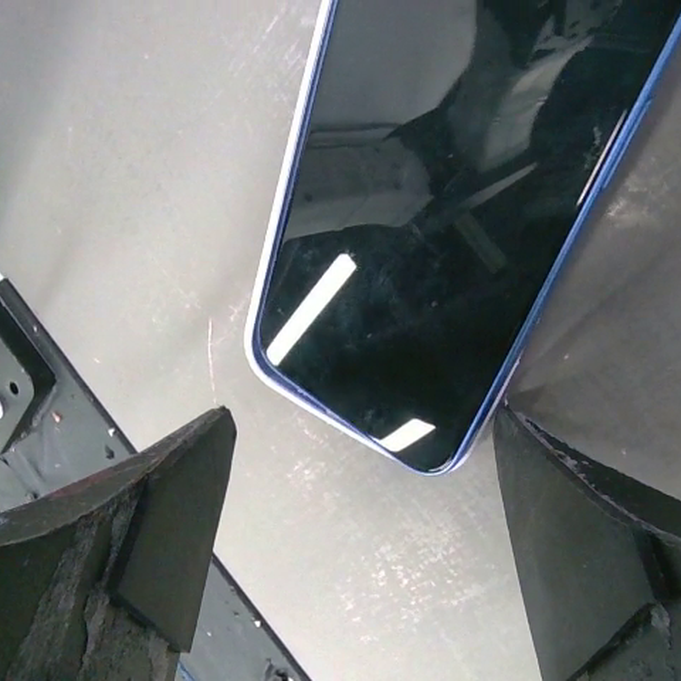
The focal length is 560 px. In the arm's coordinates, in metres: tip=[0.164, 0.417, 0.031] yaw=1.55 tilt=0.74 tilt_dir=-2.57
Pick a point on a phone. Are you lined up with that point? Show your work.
Phone: pixel (461, 134)
Spot straight below the gripper: (376, 411)
Gap right in the image ~ 0.021 m
Gap up in the image ~ 0.072 m
Image right, in the arm's axes = (cos(yaw), sin(yaw)) = (cos(1.55), sin(1.55)) = (0.021, 1.000)
Image up, in the arm's axes = (-sin(yaw), cos(yaw)) = (-1.000, 0.021)
Move = gap right * image right + gap up * image up = 0.021 * (0.021, 1.000) + 0.072 * (-1.000, 0.021) = (-0.072, 0.023) m
Target = tip + move = (0.164, 0.417) + (-0.072, 0.023) = (0.092, 0.440) m
Length of the move = sqrt((-0.072)**2 + 0.023**2) = 0.076 m
Lined up (within 0.02 m)? 0.076 >= 0.02, so no
